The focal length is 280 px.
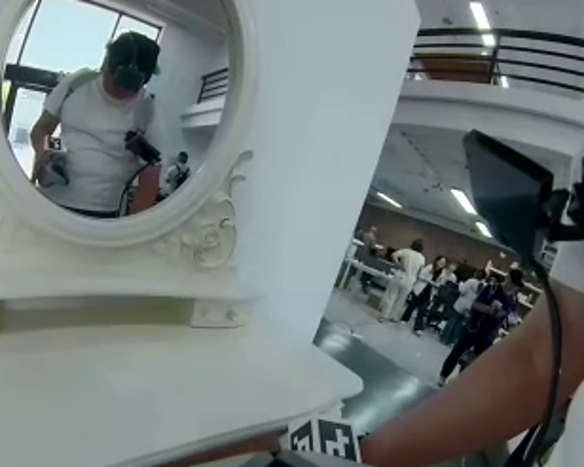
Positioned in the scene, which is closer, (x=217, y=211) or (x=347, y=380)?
(x=347, y=380)

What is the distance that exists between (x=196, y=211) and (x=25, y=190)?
0.359 meters

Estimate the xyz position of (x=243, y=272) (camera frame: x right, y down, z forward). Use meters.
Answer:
(-0.140, 0.110, 0.820)

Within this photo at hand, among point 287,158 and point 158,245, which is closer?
point 158,245

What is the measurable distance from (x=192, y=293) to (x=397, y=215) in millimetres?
5065

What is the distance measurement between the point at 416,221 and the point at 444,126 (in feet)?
7.765

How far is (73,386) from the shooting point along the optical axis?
0.987 feet

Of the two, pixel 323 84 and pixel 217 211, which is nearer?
pixel 217 211

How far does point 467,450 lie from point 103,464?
0.450 m

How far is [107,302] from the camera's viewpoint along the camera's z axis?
53.2 centimetres

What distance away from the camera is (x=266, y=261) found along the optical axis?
0.880 m

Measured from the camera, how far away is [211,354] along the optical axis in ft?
1.720

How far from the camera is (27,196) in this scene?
1.345 ft

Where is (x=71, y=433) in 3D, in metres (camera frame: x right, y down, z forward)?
(-0.269, 0.225, 0.227)

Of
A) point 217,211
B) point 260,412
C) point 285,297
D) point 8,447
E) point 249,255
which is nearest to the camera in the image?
point 8,447

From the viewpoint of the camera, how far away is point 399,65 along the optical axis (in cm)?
115.1

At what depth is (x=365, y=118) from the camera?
42.03 inches

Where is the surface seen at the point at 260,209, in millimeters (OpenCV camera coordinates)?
(-86, -68, 813)

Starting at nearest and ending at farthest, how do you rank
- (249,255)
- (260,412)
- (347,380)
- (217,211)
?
(260,412), (347,380), (217,211), (249,255)

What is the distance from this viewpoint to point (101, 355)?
0.391 m

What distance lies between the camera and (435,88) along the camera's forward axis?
297.6 centimetres

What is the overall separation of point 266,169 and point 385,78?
68.9 cm

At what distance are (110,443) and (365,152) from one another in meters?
1.155
